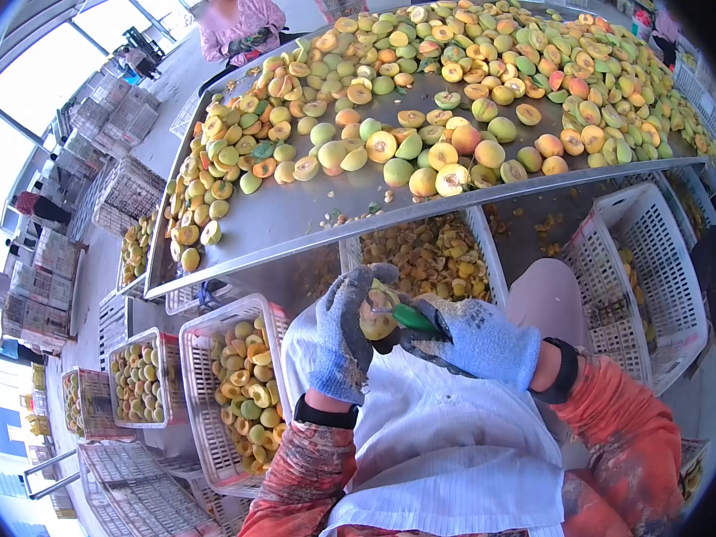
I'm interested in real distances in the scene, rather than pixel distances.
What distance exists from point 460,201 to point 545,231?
24.20 inches

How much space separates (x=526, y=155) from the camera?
0.45 meters

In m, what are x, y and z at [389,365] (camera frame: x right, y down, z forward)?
(0.052, 0.158, 0.430)

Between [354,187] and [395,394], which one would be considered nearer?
[395,394]

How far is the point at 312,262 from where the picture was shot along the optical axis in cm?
100.8

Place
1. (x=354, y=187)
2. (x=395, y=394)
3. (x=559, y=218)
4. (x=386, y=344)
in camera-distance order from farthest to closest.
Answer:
(x=559, y=218)
(x=354, y=187)
(x=395, y=394)
(x=386, y=344)

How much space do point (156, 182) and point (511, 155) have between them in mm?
1754

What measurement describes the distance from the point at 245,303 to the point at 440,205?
0.54 meters

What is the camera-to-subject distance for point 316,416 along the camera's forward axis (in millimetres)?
245

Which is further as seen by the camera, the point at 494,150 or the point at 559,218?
the point at 559,218

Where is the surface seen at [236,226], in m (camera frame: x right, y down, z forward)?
(-0.308, -0.109, 0.645)

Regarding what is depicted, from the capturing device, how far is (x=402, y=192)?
0.53 m

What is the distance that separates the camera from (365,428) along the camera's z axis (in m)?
0.38

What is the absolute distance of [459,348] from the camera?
22.1 centimetres

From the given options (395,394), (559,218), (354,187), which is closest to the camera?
(395,394)

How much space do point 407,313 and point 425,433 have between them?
6.71 inches

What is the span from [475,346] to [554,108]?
711 millimetres

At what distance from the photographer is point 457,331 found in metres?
0.23

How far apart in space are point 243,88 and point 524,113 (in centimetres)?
115.8

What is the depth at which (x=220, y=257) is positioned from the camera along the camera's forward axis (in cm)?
62.5

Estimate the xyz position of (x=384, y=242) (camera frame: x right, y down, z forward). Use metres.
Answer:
(0.078, -0.074, 0.794)

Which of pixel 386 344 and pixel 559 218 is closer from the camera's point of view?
pixel 386 344

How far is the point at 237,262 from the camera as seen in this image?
52.4 centimetres
